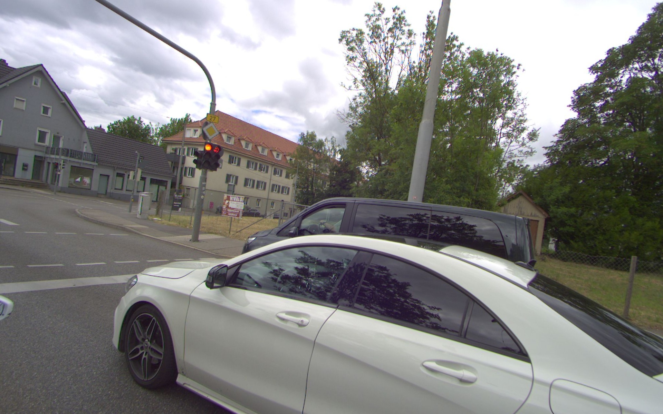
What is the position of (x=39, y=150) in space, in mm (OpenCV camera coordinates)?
(-30578, -6553, 35502)

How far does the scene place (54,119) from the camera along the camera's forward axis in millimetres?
36278

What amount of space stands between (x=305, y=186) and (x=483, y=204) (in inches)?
1307

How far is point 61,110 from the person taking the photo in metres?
36.7

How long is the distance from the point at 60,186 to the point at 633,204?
4676 cm

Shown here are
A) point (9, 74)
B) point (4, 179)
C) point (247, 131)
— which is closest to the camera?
point (4, 179)

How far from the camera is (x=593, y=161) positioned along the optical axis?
71.6ft

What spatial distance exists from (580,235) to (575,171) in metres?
3.82

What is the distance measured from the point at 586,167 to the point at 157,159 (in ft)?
147

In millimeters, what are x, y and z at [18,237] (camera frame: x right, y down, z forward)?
(-7619, 495, 8245)

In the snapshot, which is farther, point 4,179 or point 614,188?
point 4,179

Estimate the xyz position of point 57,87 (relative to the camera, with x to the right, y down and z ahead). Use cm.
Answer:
(-2882, -1302, 3569)

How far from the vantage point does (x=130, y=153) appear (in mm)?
41246

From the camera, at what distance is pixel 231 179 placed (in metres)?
52.9

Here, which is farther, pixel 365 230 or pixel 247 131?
pixel 247 131

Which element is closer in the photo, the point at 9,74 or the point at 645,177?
the point at 645,177

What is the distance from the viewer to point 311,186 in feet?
148

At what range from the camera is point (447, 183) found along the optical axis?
37.7 feet

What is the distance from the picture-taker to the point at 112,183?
38.1m

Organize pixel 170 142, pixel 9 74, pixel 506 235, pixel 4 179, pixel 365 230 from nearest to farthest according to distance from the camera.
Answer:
pixel 365 230
pixel 506 235
pixel 4 179
pixel 9 74
pixel 170 142

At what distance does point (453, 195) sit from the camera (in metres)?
11.0

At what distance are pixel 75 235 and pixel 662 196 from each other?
3035cm

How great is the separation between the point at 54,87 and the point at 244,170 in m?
25.0
